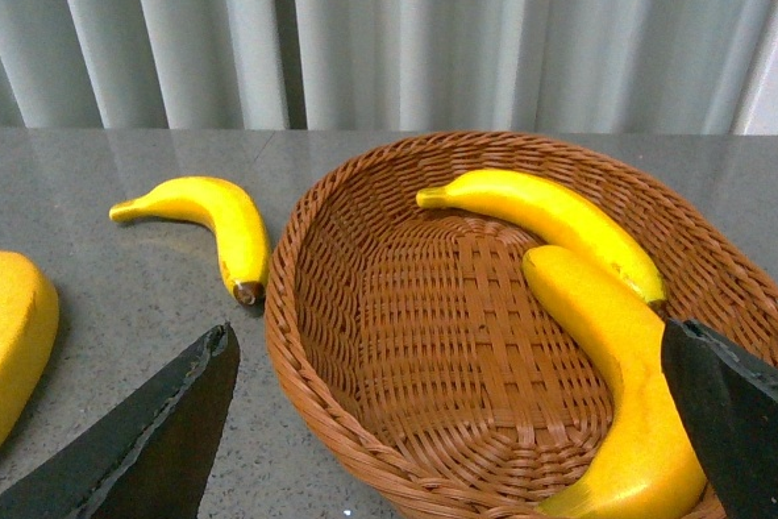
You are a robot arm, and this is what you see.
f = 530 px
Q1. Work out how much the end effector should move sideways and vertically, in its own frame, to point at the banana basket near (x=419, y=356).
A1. 0.7cm to the right, then 14.6cm down

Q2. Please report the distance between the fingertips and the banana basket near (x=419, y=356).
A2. 20.3cm

